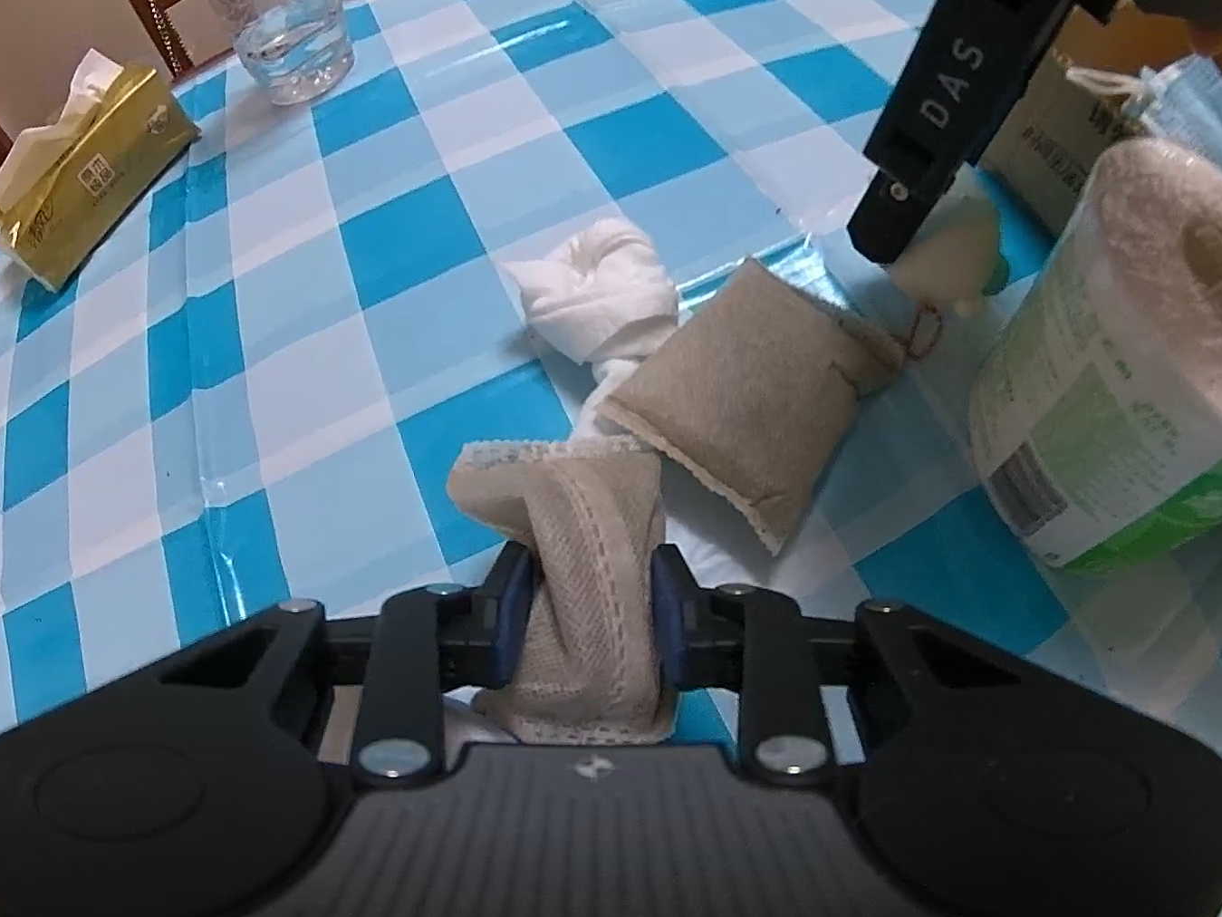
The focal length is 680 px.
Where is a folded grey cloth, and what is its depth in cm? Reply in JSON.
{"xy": [591, 578], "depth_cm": 12.6}
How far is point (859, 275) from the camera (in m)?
0.231
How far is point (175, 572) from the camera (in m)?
0.205
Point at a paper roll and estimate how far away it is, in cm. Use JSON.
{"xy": [1145, 370], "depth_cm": 10.8}
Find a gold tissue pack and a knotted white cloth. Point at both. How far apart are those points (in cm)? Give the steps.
Gold tissue pack: at (88, 171), depth ≈ 27.7 cm
Knotted white cloth: at (595, 294), depth ≈ 20.2 cm
Gap across the image ≈ 29.2 cm
Depth gap = 27.7 − 20.2 = 7.5 cm
Distance = √(gap across the image² + depth gap²) = √(29.2² + 7.5²) = 30.1 cm
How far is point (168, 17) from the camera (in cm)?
53.9
